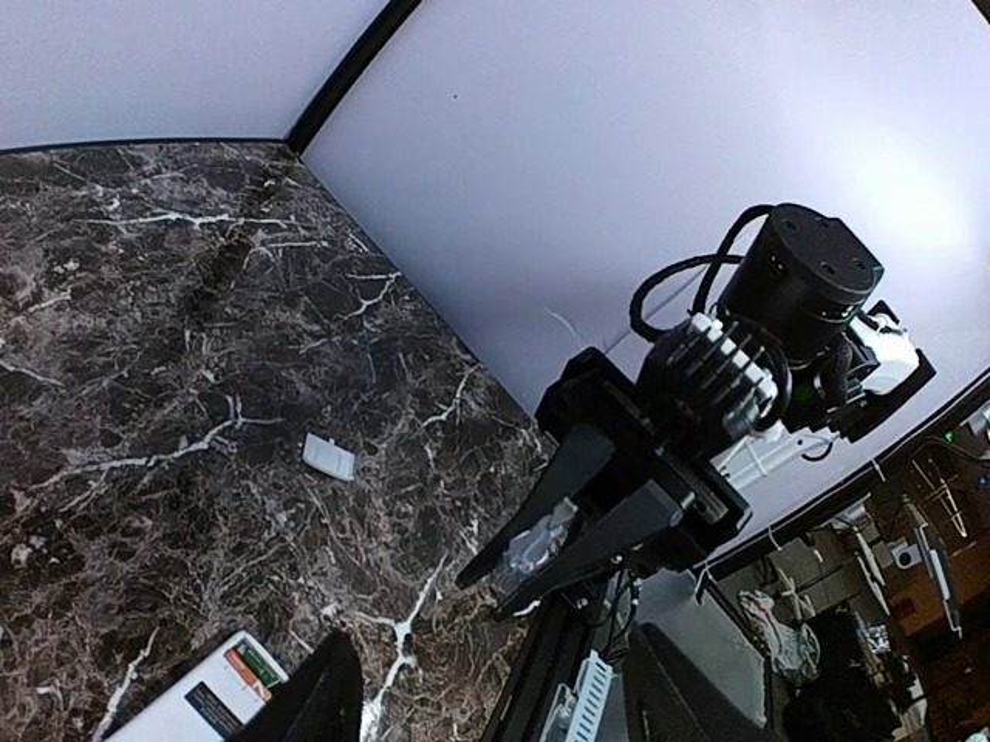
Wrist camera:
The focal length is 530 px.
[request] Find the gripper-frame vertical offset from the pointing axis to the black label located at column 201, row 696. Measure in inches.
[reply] 7.3 inches down
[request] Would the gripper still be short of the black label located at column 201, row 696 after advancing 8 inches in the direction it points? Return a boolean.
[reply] False
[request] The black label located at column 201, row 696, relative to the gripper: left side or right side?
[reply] Left
